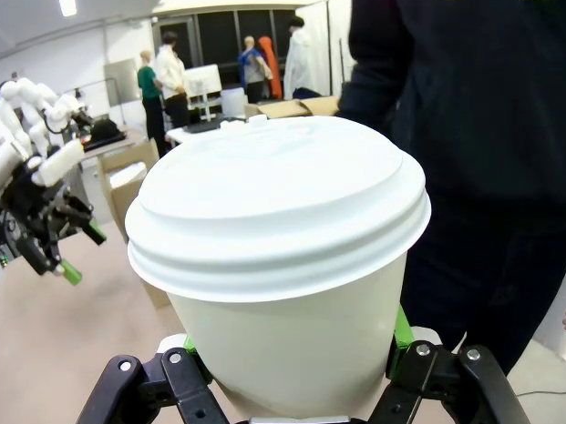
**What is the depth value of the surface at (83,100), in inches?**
~203.1 inches

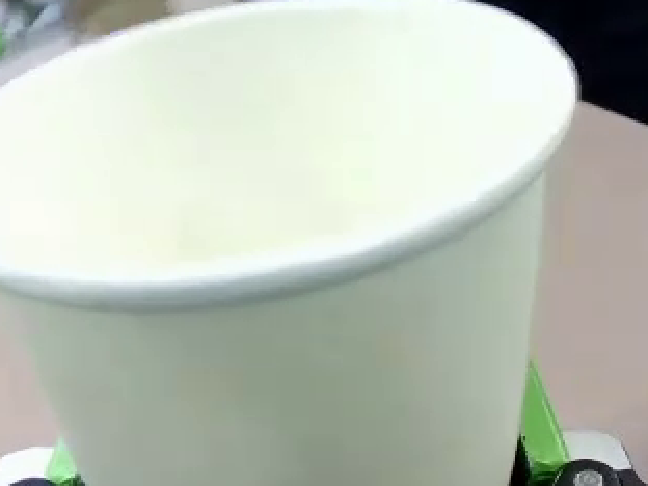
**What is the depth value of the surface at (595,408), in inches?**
~10.2 inches

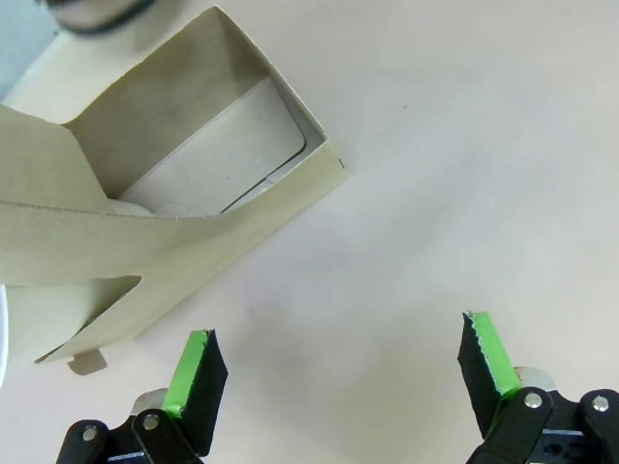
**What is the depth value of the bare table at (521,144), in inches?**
~8.9 inches

